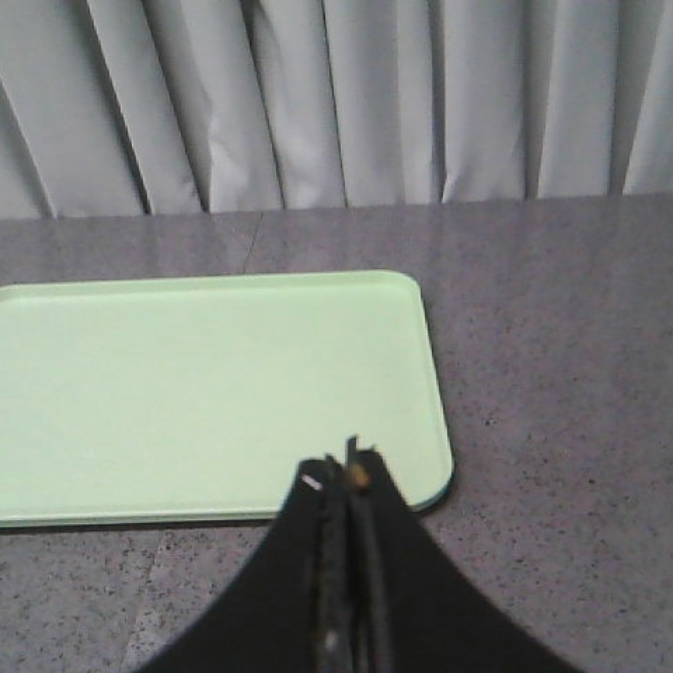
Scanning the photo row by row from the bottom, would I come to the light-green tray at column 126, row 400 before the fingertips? Nope.
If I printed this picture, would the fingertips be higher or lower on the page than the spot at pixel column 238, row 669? Higher.
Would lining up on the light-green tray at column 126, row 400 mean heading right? Nope.
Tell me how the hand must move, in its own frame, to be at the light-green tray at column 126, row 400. 14.2 centimeters to the left / 14.4 centimeters down / 32.1 centimeters forward.
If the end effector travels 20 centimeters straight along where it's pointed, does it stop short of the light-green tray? Yep.
